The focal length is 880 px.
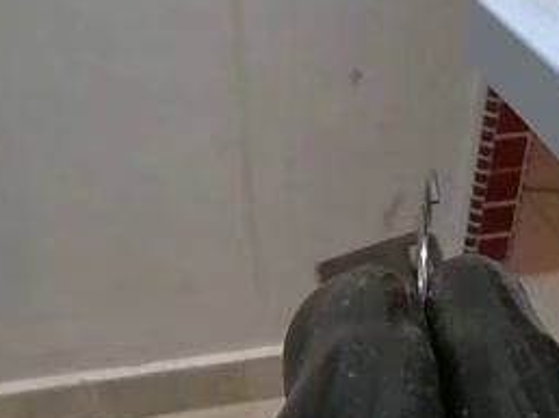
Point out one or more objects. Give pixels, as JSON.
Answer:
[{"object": "key ring", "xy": [425, 258]}]

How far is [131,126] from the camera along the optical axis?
98.5cm

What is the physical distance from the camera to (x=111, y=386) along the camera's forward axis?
1.147 metres

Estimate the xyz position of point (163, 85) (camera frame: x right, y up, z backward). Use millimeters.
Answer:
(-122, 131, -969)

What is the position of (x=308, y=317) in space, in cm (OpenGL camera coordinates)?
(0.3, -1.1, -8.6)

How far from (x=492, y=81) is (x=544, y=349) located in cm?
45.4

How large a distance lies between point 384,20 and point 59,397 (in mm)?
618

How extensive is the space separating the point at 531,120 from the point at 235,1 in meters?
0.536

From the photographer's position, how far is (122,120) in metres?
0.978

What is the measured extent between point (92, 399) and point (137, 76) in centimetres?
44.0

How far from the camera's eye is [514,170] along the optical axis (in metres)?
1.085

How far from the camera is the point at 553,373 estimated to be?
66mm

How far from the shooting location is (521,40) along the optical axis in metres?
0.471

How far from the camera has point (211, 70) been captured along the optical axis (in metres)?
0.970

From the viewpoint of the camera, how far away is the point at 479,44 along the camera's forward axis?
0.515 m
